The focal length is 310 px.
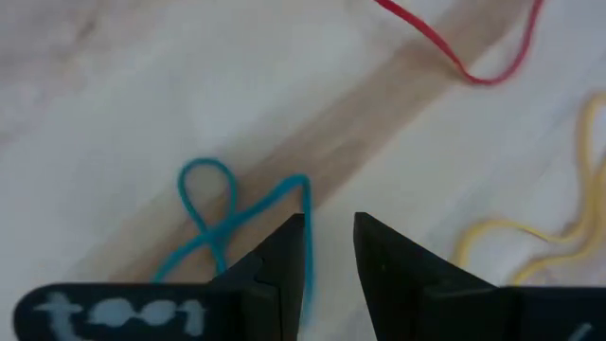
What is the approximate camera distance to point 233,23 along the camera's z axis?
12.0 cm

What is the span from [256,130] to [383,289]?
0.246ft

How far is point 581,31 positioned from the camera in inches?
6.30

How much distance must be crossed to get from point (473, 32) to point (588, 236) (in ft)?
0.403

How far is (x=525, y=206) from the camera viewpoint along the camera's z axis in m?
0.151

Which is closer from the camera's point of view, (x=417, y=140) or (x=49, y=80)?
(x=49, y=80)

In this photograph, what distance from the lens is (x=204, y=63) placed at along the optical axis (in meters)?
0.117

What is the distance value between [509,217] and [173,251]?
0.154 metres

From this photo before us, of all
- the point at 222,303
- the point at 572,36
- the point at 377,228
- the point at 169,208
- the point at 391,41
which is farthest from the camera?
the point at 572,36

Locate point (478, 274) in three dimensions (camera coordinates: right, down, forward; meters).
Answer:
(0.083, 0.048, 0.145)

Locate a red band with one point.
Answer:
[441,43]

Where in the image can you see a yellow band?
(505,224)

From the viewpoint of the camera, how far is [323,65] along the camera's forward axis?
5.04 inches

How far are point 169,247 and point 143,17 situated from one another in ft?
0.282

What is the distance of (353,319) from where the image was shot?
0.428 feet

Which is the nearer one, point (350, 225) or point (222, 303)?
point (222, 303)

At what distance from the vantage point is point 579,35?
0.160m

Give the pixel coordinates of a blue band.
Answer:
(213, 213)

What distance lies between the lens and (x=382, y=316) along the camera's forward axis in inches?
3.21

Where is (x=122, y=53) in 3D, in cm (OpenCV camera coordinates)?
(-6.7, -4.4, 11.1)
